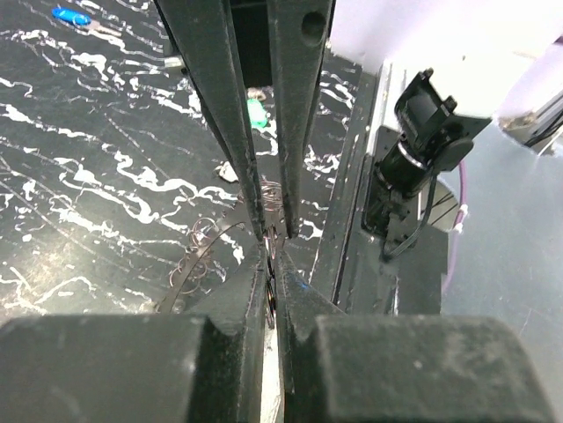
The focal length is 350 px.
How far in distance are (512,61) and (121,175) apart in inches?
15.16

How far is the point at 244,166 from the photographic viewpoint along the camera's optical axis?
13.0 cm

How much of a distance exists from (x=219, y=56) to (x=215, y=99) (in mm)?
14

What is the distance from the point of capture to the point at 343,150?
480 millimetres

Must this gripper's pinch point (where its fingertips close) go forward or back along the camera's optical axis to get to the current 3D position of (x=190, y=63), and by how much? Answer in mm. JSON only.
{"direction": "back", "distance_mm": 37}

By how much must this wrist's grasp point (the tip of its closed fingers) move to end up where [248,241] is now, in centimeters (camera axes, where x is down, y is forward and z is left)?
(1.0, 21.2, 2.6)

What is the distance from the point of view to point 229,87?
11.7cm

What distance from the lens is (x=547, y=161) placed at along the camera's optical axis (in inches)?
24.12

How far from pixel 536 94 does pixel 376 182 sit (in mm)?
397

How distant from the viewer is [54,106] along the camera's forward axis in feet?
1.266

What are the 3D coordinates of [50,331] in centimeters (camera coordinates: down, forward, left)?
(1.1, 3.3, 2.1)

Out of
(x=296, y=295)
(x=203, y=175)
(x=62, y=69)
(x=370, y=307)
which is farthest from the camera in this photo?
(x=62, y=69)

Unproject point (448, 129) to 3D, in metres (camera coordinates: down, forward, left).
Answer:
(-0.086, 0.346, -0.175)

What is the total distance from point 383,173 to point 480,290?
18.4 centimetres

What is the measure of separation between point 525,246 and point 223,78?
52.0 cm

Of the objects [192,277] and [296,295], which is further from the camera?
[192,277]

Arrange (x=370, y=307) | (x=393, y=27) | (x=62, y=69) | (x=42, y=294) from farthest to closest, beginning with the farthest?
(x=393, y=27) > (x=62, y=69) > (x=370, y=307) > (x=42, y=294)

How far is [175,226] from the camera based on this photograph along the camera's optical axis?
0.347m

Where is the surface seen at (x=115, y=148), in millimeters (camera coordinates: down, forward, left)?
(-72, 377, 176)

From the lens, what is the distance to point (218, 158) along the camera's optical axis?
1.343 feet

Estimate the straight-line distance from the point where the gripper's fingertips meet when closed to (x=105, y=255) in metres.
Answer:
0.224

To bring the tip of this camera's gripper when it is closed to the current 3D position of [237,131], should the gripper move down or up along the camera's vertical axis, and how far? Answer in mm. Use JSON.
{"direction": "up", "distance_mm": 48}

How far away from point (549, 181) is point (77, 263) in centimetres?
70.4

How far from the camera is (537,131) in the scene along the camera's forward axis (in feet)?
2.021

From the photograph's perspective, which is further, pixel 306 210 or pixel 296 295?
pixel 306 210

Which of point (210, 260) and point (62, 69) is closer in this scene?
point (210, 260)

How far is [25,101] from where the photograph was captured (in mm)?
379
